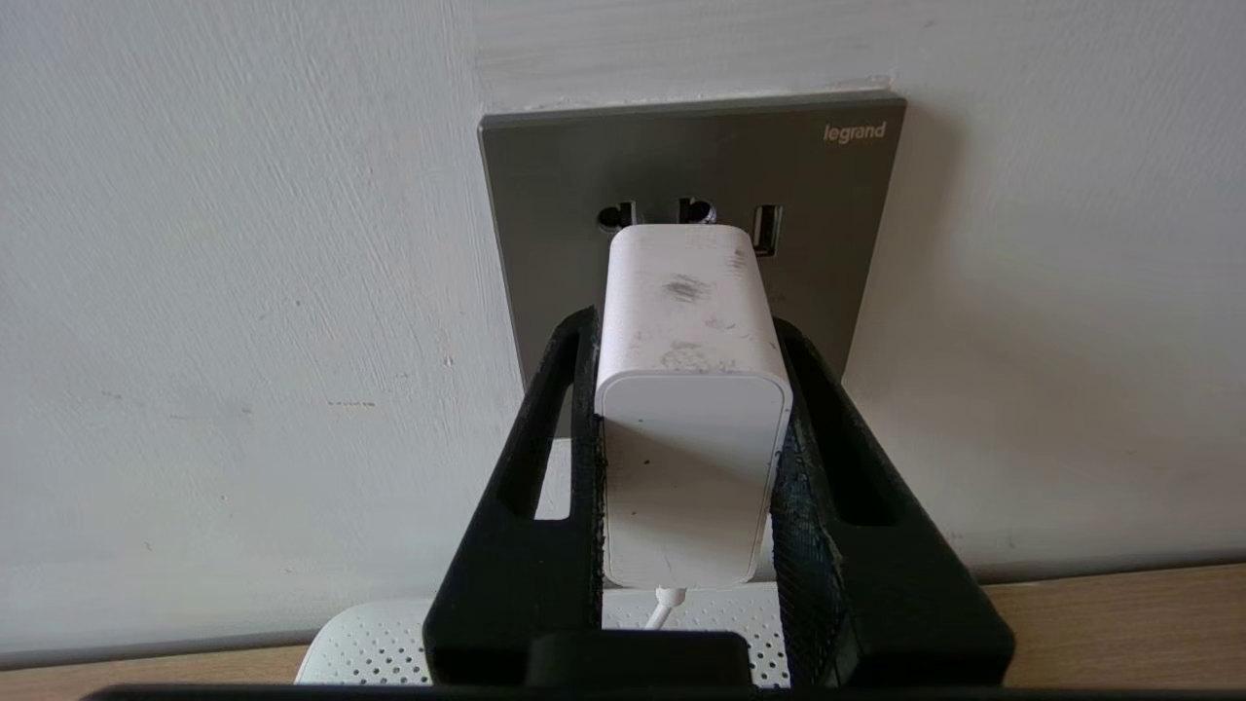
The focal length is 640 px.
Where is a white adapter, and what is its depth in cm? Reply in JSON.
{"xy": [691, 389], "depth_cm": 9.5}
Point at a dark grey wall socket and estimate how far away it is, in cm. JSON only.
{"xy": [544, 196], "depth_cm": 13.1}
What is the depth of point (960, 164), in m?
0.142
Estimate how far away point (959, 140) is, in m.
0.139
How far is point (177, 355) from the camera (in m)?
0.161
